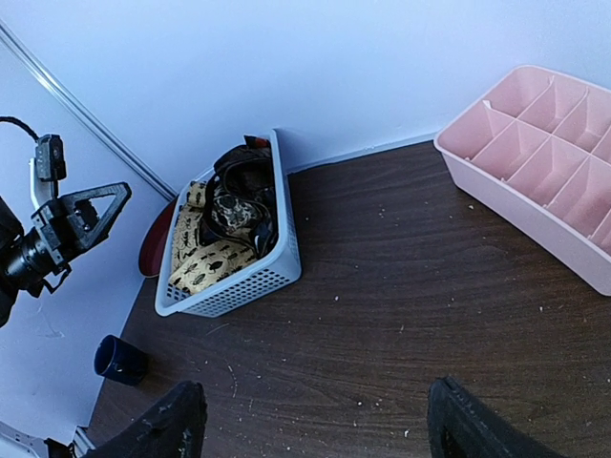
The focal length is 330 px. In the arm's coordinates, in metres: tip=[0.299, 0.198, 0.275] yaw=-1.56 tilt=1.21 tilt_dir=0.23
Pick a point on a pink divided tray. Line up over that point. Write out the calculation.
Pink divided tray: pixel (533, 171)
Where the gripper would land: (448, 433)
Offset right in the image ≈ 0.190 m
Offset up in the image ≈ 0.251 m
Image right, in the arm's axes = (cos(yaw), sin(yaw)) = (cos(-1.56), sin(-1.56)) = (0.011, -1.000)
Image up, in the arm's axes = (-sin(yaw), cos(yaw)) = (1.000, 0.011)
Move = offset right × image right + offset up × image up = 0.190 × (0.011, -1.000) + 0.251 × (1.000, 0.011) = (0.253, -0.187) m
Target = tip + move = (0.299, 0.198) + (0.253, -0.187) = (0.552, 0.011) m
Length of the move = √(0.253² + (-0.187)²) = 0.315 m
Lined up already (within 0.02 m)? 0.315 ≥ 0.02, so no
